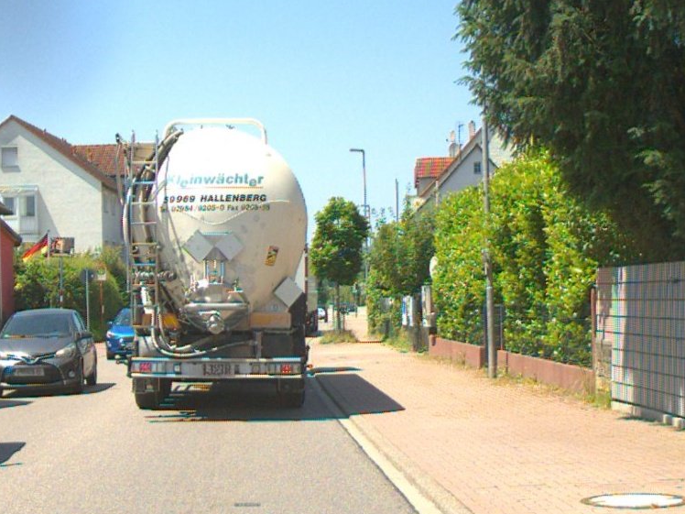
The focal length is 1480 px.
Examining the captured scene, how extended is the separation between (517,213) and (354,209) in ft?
98.8

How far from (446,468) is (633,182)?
14.5ft

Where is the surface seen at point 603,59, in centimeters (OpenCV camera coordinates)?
(269, -193, 1541)

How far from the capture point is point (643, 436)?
1522 cm

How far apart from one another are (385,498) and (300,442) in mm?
4814

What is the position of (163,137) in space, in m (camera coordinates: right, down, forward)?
(-2.38, -1.51, 19.63)

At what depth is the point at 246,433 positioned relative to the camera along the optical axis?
1750 cm

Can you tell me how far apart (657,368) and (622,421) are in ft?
2.63

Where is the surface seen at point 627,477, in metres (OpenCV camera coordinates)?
(2.27, 1.68, 11.87)

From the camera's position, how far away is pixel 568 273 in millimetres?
22538

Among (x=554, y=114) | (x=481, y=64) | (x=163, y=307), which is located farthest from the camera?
(x=163, y=307)

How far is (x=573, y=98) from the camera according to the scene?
15.7 m

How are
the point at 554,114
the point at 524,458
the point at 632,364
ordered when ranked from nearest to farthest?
1. the point at 524,458
2. the point at 554,114
3. the point at 632,364

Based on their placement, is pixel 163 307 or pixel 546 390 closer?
pixel 163 307

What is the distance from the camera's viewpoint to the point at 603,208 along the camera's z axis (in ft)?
51.9

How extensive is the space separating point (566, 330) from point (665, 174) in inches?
292

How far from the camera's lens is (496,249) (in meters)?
25.7

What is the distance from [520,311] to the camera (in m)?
26.6

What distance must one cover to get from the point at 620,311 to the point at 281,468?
669cm

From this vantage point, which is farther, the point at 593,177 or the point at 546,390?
the point at 546,390

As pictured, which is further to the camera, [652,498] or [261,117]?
[261,117]

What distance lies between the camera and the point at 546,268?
23.5 m

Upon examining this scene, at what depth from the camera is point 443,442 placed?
50.8 feet
